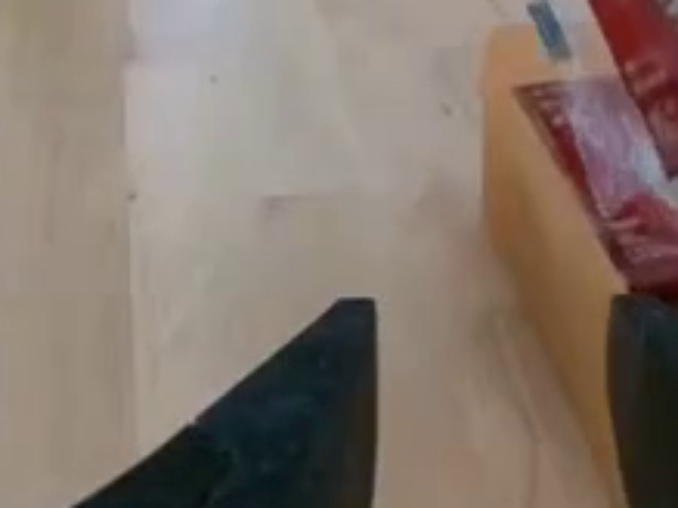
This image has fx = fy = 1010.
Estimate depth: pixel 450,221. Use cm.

Pixel 450,221 sits about 37.0 centimetres away.

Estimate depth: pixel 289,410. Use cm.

Pixel 289,410 sits about 7.7 centimetres away.

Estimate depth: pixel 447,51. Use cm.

Pixel 447,51 sits about 46.0 centimetres away.

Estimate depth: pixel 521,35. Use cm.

Pixel 521,35 sits about 34.3 centimetres away.

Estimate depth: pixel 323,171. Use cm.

Pixel 323,171 sits about 38.7 centimetres away.

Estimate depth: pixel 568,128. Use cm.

Pixel 568,128 sits about 30.5 centimetres away.

